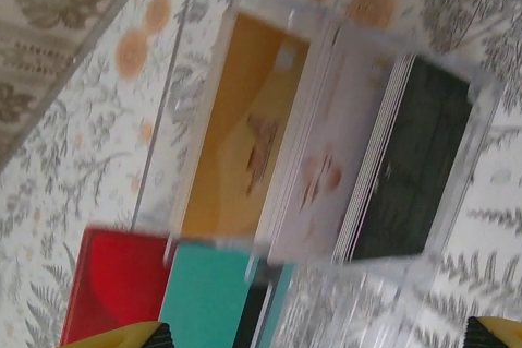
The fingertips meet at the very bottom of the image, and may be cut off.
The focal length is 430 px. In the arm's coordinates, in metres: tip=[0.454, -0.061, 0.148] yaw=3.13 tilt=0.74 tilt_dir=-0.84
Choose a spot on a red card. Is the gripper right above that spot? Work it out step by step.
Red card: at (114, 280)
Where the gripper would land: (457, 267)
Offset right in the picture ≈ -0.111 m
Offset up in the picture ≈ 0.002 m
Picture right, in the arm's axes = (cos(yaw), sin(yaw)) = (cos(3.13), sin(3.13)) = (-1.000, 0.012)
Picture up, in the arm's axes = (-sin(yaw), cos(yaw)) = (-0.012, -1.000)
Move = offset right * picture right + offset up * picture up = -0.111 * (-1.000, 0.012) + 0.002 * (-0.012, -1.000) = (0.111, -0.003) m
Goal = tip + move = (0.454, -0.061) + (0.111, -0.003) = (0.565, -0.064) m
Length of the move = sqrt(0.111^2 + (-0.003)^2) = 0.111 m
Lined up (within 0.02 m)? 0.111 >= 0.02, so no
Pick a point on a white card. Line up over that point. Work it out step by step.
White card: at (322, 160)
Where the gripper would land: (457, 267)
Offset right in the picture ≈ -0.033 m
Offset up in the picture ≈ 0.048 m
Picture right, in the arm's axes = (cos(yaw), sin(yaw)) = (cos(3.13), sin(3.13)) = (-1.000, 0.012)
Picture up, in the arm's axes = (-sin(yaw), cos(yaw)) = (-0.012, -1.000)
Move = offset right * picture right + offset up * picture up = -0.033 * (-1.000, 0.012) + 0.048 * (-0.012, -1.000) = (0.032, -0.048) m
Goal = tip + move = (0.454, -0.061) + (0.032, -0.048) = (0.486, -0.109) m
Length of the move = sqrt(0.032^2 + (-0.048)^2) = 0.058 m
Lined up to begin with (within 0.02 m)? 0.058 >= 0.02, so no
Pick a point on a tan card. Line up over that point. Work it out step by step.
Tan card: at (234, 122)
Where the gripper would land: (457, 267)
Offset right in the picture ≈ -0.057 m
Offset up in the picture ≈ 0.062 m
Picture right, in the arm's axes = (cos(yaw), sin(yaw)) = (cos(3.13), sin(3.13)) = (-1.000, 0.012)
Picture up, in the arm's axes = (-sin(yaw), cos(yaw)) = (-0.012, -1.000)
Move = offset right * picture right + offset up * picture up = -0.057 * (-1.000, 0.012) + 0.062 * (-0.012, -1.000) = (0.056, -0.063) m
Goal = tip + move = (0.454, -0.061) + (0.056, -0.063) = (0.510, -0.124) m
Length of the move = sqrt(0.056^2 + (-0.063)^2) = 0.084 m
Lined up to begin with (within 0.02 m)? 0.084 >= 0.02, so no
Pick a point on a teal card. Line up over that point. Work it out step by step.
Teal card: at (207, 319)
Where the gripper would land: (457, 267)
Offset right in the picture ≈ -0.086 m
Offset up in the picture ≈ -0.016 m
Picture right, in the arm's axes = (cos(yaw), sin(yaw)) = (cos(3.13), sin(3.13)) = (-1.000, 0.012)
Picture up, in the arm's axes = (-sin(yaw), cos(yaw)) = (-0.012, -1.000)
Move = offset right * picture right + offset up * picture up = -0.086 * (-1.000, 0.012) + (-0.016) * (-0.012, -1.000) = (0.086, 0.015) m
Goal = tip + move = (0.454, -0.061) + (0.086, 0.015) = (0.540, -0.046) m
Length of the move = sqrt(0.086^2 + 0.015^2) = 0.087 m
Lined up to begin with (within 0.02 m)? 0.087 >= 0.02, so no
